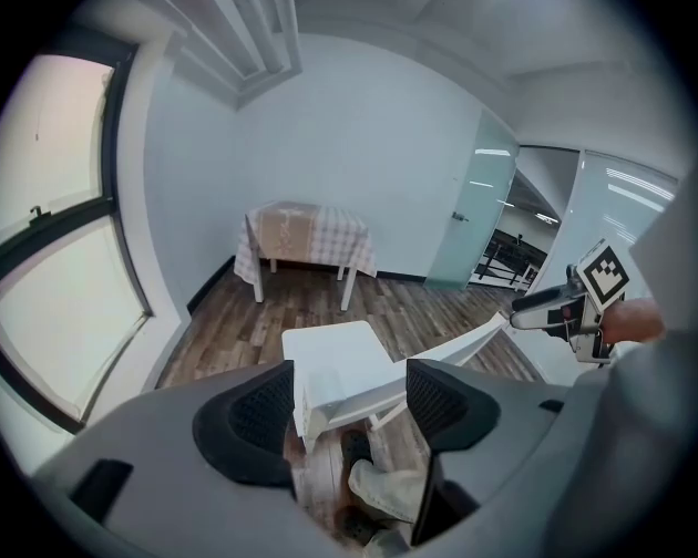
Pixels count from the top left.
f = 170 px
the spot at [212, 312] distance to camera (centimeters) = 109
the spot at [499, 188] distance to camera (centimeters) = 159
the spot at [309, 230] distance to camera (centimeters) = 102
the spot at [381, 261] distance to camera (centimeters) = 198
the spot at [496, 200] distance to camera (centimeters) = 167
the spot at [359, 159] distance to camera (centimeters) = 139
range to the spot at [290, 324] (centimeters) = 120
